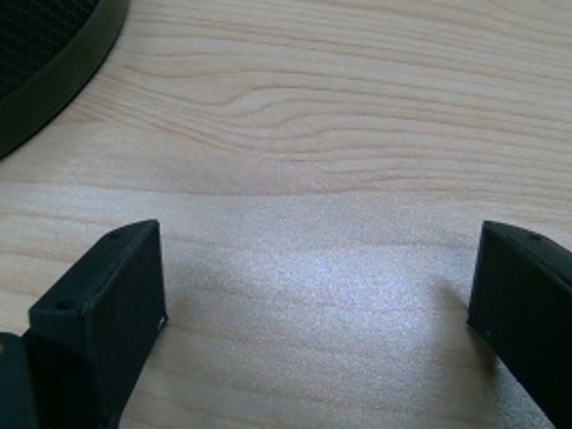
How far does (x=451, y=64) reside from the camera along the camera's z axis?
0.483 feet

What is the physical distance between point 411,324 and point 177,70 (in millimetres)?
102

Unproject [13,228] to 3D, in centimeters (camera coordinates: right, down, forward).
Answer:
(-7.0, 0.4, 11.5)

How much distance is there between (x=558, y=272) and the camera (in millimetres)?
70

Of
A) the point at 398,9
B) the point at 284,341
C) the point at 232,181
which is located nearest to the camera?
the point at 284,341

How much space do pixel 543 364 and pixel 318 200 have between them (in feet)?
0.21

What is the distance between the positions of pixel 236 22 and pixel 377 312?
0.356ft

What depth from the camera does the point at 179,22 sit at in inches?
6.13

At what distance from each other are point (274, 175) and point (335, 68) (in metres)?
0.04

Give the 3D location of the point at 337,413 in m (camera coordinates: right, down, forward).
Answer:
(0.011, 0.041, 0.095)

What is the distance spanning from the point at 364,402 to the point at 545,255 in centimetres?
4.7

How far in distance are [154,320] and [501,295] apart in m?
0.06

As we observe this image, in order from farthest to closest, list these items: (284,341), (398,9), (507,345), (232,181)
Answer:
1. (398,9)
2. (232,181)
3. (284,341)
4. (507,345)

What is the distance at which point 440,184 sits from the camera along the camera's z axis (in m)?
0.12

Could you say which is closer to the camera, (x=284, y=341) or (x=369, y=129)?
(x=284, y=341)

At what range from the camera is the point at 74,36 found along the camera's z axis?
127 millimetres

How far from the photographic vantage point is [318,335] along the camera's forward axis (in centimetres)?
10.3

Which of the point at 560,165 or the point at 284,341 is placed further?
the point at 560,165

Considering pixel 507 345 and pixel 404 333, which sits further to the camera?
pixel 404 333

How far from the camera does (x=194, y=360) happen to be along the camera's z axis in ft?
0.33

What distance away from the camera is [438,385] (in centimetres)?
9.8

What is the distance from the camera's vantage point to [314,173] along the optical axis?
0.410 ft

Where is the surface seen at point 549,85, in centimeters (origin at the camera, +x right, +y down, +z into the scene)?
(8.2, -4.0, 14.3)
